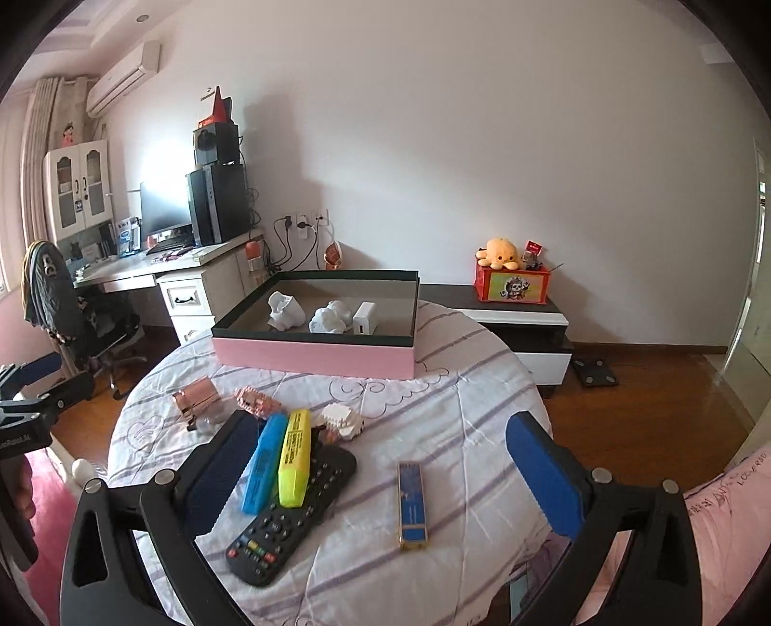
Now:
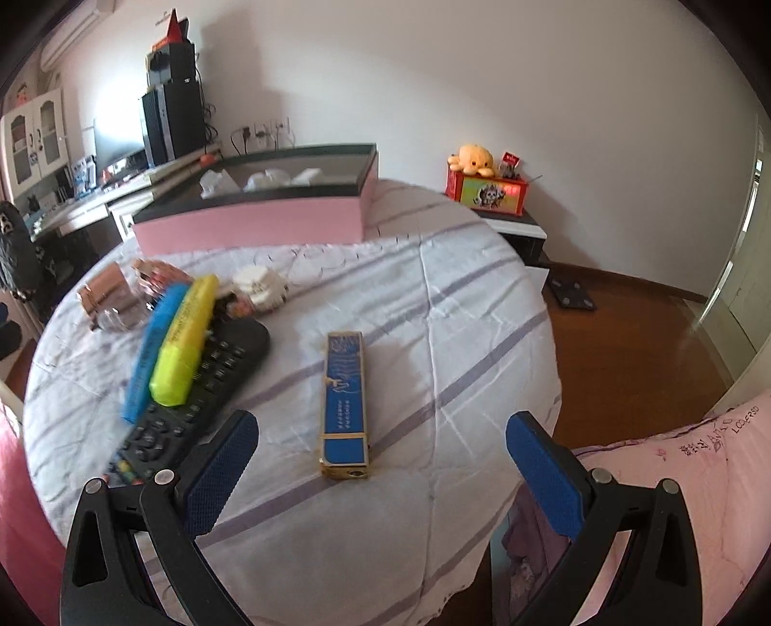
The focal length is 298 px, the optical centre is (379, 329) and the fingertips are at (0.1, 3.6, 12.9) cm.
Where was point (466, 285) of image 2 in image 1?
[491, 418]
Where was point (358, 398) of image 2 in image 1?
[421, 504]
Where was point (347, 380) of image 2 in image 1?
[413, 493]
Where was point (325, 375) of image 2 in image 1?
[399, 489]
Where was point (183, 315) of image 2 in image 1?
[292, 444]
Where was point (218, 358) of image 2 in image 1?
[320, 475]
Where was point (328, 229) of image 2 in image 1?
[387, 369]
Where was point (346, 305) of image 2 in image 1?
[406, 437]
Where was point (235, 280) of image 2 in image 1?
[326, 416]
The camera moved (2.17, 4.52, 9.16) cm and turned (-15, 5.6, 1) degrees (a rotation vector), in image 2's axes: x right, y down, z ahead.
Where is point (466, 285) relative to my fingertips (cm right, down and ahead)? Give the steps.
In image 1: (491, 418)
Lens distortion: too large to triangulate
Depth by eye ≈ 21.4 cm
Right of the camera ≈ 6.5 cm
Down from the camera ≈ -3.3 cm
From the fingertips = (right, down, depth) - fingertips = (6.5, -3.3, 21.4) - (0.1, 3.6, 12.9) = (6.4, -6.9, 8.5) cm
Between the fingers? no
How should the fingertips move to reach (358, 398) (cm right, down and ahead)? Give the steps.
In image 1: (421, 504)
Lens distortion: too large to triangulate
Depth by eye ≈ 13.2 cm
Right of the camera = (x - centre x) * depth / focal length = (358 - 379) * 13.2 / 298 = -0.9 cm
Down from the camera = (y - centre y) * depth / focal length = (398 - 329) * 13.2 / 298 = 3.1 cm
From the fingertips = (right, down, depth) - fingertips = (-0.9, 3.1, 13.2) - (0.1, 3.6, 12.9) = (-1.0, -0.5, 0.3) cm
Between the fingers? yes
